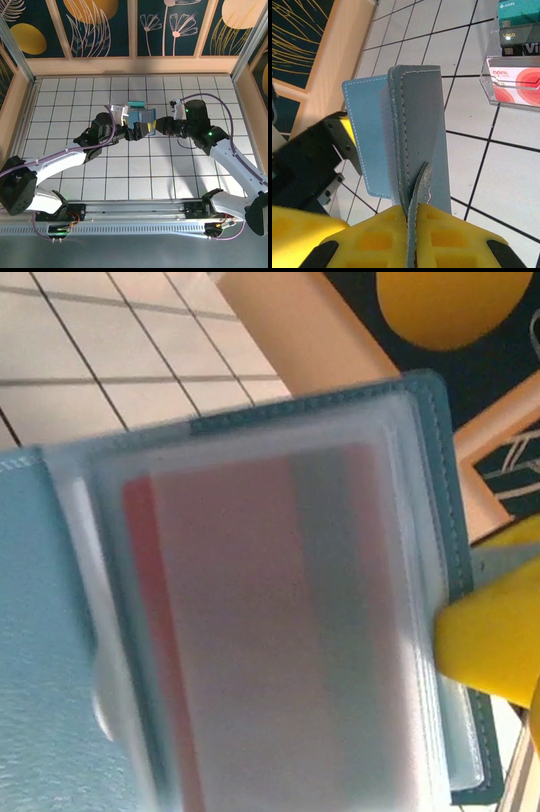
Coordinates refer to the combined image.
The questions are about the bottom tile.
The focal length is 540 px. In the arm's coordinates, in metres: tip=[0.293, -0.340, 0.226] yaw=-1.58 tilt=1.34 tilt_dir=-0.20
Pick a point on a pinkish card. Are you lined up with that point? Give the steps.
Pinkish card: pixel (273, 633)
Spot straight below the gripper: (148, 761)
Offset right in the image: about 0.009 m
Offset up in the image: about 0.020 m
Image right, in the arm's axes = (cos(yaw), sin(yaw)) = (cos(-1.58), sin(-1.58)) = (-0.009, -1.000)
Image up, in the arm's axes = (-sin(yaw), cos(yaw)) = (1.000, -0.009)
Move = offset right * image right + offset up * image up = 0.009 * (-0.009, -1.000) + 0.020 * (1.000, -0.009) = (0.020, -0.009) m
Goal = tip + move = (0.293, -0.340) + (0.020, -0.009) = (0.313, -0.349) m
Length of the move = sqrt(0.020^2 + (-0.009)^2) = 0.022 m
Lined up (within 0.02 m)? 0.022 >= 0.02, so no
